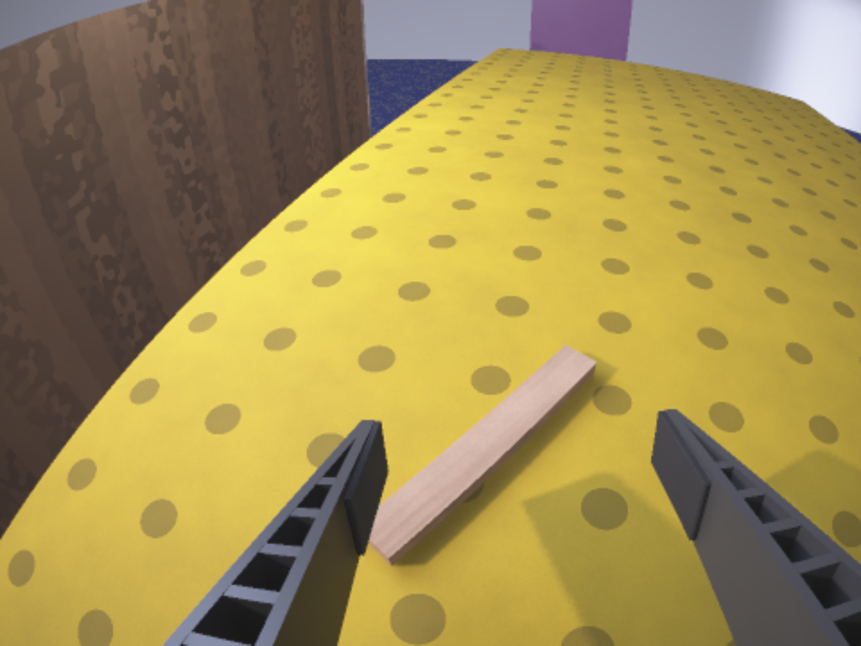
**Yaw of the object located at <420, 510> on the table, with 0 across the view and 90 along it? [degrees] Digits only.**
44

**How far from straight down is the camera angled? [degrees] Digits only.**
50

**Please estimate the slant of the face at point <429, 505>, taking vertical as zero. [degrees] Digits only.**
89

